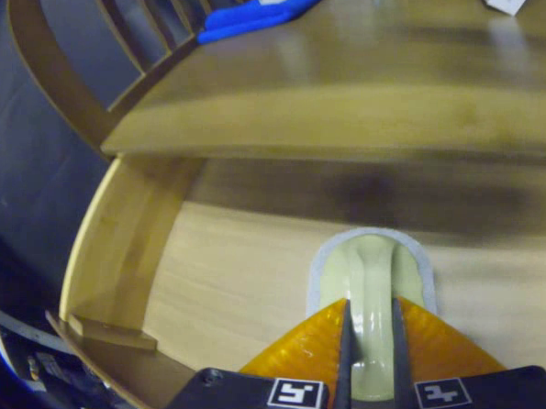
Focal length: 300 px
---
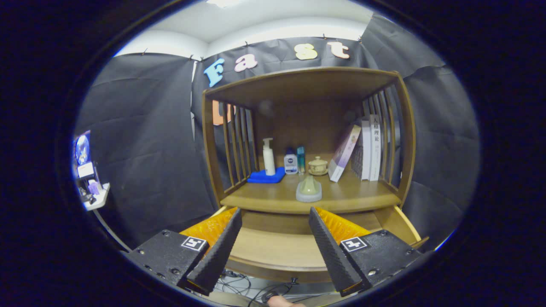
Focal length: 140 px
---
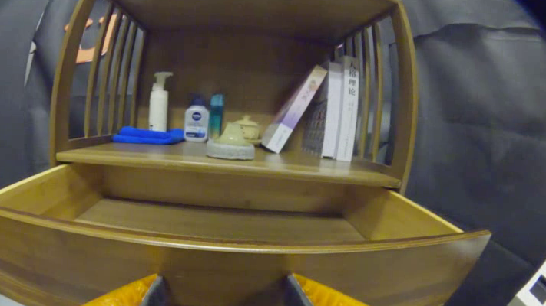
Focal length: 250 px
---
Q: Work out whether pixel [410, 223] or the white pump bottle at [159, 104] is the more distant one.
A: white pump bottle at [159, 104]
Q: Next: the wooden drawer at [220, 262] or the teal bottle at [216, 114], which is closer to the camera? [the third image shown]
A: wooden drawer
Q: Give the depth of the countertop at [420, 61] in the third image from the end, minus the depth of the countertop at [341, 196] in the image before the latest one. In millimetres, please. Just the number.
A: -203
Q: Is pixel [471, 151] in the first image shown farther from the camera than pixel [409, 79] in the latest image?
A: No.
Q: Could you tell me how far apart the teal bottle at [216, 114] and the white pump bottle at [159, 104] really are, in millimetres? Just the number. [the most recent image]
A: 146
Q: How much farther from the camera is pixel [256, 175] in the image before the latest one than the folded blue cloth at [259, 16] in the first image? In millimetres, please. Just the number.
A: 286
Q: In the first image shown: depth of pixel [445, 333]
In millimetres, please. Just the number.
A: 94
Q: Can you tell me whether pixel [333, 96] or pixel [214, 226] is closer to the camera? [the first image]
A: pixel [333, 96]
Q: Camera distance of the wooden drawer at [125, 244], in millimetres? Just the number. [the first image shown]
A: 270
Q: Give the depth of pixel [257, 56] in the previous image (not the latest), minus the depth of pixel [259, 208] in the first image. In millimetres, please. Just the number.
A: 677
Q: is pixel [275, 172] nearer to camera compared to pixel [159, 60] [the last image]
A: Yes.
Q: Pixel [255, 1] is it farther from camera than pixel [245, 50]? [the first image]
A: Yes.
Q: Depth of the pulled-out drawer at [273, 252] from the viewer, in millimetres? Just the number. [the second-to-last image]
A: 270
